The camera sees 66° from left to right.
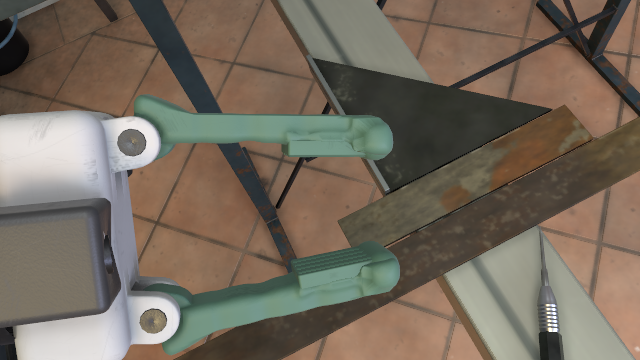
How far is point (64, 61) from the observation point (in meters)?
1.849

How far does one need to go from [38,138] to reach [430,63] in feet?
5.058

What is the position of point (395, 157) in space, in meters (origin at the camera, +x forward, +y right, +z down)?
(0.375, 0.058, -0.017)

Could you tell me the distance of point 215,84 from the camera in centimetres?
169.1

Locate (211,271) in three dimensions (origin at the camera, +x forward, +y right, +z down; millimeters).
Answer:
(1427, -315, 266)

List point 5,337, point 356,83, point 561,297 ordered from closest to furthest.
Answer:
point 5,337 < point 561,297 < point 356,83

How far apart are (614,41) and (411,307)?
1.030 meters

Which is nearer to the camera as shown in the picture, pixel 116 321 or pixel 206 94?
pixel 116 321

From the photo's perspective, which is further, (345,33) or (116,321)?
(345,33)

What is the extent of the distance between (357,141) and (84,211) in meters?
0.095

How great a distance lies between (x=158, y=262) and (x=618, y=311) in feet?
4.093

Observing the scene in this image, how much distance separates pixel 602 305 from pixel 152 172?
4.409 ft

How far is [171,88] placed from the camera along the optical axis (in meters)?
1.715

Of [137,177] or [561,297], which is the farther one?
[137,177]

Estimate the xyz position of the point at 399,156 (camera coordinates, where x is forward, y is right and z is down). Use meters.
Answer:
(0.375, 0.061, -0.018)

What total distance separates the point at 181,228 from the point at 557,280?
4.299ft

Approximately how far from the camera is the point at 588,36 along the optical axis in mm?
1527

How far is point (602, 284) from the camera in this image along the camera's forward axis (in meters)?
1.243

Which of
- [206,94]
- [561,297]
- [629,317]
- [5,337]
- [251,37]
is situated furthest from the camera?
[251,37]

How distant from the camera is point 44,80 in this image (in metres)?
1.828

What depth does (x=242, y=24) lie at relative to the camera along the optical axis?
177.7 cm

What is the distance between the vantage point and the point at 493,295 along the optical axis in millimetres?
327

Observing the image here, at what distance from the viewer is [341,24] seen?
0.437m
